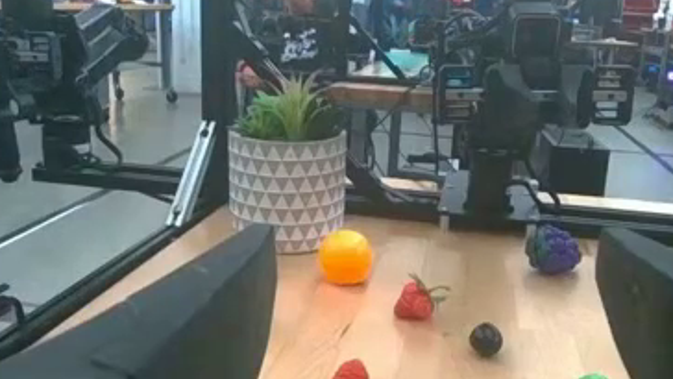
[request] How far do you reckon point (577, 304) is from point (452, 374)? Give it in centimetres. Roughly is fine.
[reply] 18 centimeters
[request] How far do you reckon point (294, 342) is from point (254, 37)? Give it in centimetres. Roughly is fine.
[reply] 43 centimeters
[request] How far do you reckon point (102, 344) is from point (509, 30)? Give it in centimetres. Roughly is fine.
[reply] 58 centimeters
[request] please estimate depth for point (254, 37)
Give it in centimetres. Roughly is fine.
[reply] 77 centimeters
[request] What is the distance between the camera and point (294, 342)? Give it in centimetres. Roughly is fine.
[reply] 49 centimeters
